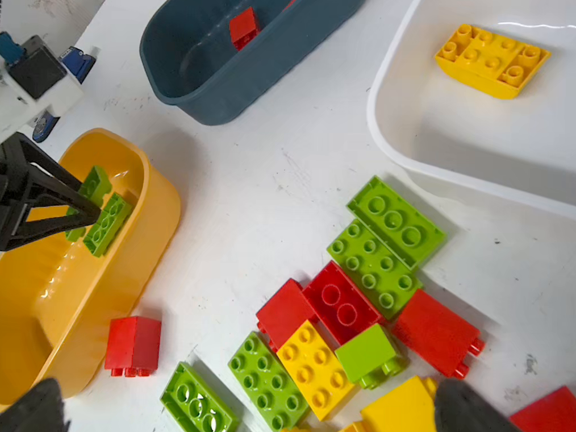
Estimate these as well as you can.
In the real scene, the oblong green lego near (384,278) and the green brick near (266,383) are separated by 4.2 in, point to point.
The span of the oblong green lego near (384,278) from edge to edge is 1.3 in.
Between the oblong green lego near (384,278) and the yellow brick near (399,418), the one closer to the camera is the yellow brick.
